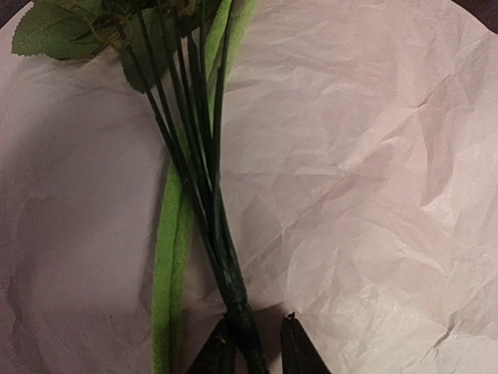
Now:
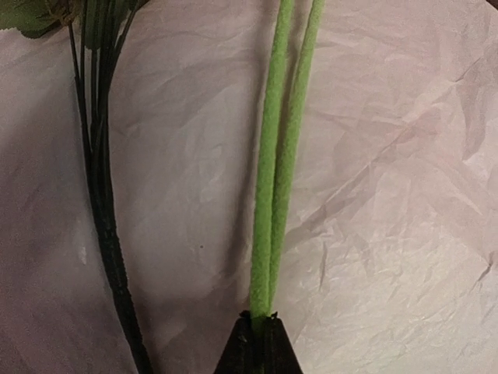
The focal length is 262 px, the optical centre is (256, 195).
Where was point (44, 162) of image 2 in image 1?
out of view
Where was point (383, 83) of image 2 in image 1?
[314, 124]
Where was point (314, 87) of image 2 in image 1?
[224, 141]
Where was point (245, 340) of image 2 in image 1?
on the gripper
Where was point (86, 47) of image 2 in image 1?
moved
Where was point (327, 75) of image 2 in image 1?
[241, 123]
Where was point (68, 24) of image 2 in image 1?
moved
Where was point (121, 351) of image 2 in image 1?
out of view
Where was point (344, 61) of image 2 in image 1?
[266, 103]
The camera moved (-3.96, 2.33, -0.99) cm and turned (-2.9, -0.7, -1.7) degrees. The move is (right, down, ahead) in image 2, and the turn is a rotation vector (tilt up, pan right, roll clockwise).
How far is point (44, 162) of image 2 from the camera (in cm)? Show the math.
In image 1: out of view, so can't triangulate
Estimated depth ≈ 10.0 cm
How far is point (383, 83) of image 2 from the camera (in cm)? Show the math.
In image 1: (314, 124)
Lens distortion: too large to triangulate
Estimated depth ≈ 12.1 cm
